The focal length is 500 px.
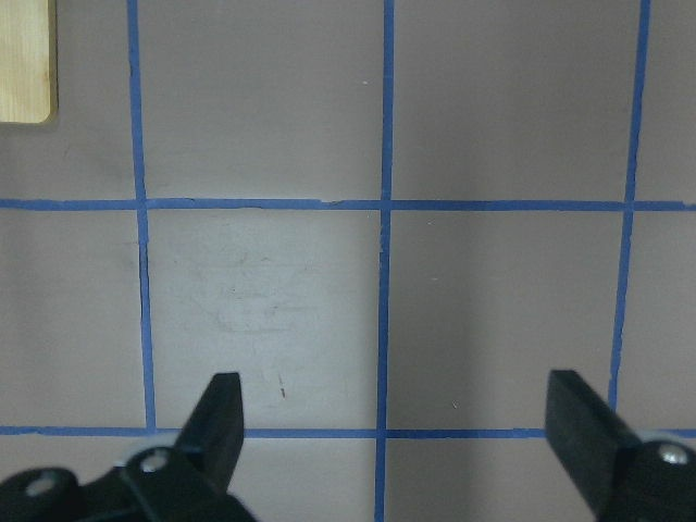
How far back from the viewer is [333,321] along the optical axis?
0.505 meters

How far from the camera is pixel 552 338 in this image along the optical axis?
1.665 ft

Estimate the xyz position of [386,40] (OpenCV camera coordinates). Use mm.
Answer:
(34, -212, 481)

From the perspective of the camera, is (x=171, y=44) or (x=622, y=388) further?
(x=622, y=388)

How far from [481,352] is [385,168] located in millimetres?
208

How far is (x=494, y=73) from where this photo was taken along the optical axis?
0.486m

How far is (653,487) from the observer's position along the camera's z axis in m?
0.096

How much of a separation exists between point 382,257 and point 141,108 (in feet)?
0.897

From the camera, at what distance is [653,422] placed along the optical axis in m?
0.514

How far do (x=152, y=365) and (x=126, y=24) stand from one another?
332 millimetres

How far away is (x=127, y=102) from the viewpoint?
485 millimetres

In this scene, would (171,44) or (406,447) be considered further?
(406,447)

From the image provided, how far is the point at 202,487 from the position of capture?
0.301 ft

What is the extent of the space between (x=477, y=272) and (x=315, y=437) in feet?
0.768

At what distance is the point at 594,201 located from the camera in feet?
1.632

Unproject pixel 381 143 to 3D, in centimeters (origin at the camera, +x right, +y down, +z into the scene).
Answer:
(2.9, -11.7, 49.0)

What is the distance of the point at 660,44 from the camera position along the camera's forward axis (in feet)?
1.605

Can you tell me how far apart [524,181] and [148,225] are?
0.372 meters

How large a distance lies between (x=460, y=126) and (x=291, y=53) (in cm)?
17.6

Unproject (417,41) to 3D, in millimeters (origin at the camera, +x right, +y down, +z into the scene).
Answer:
(63, -211, 481)
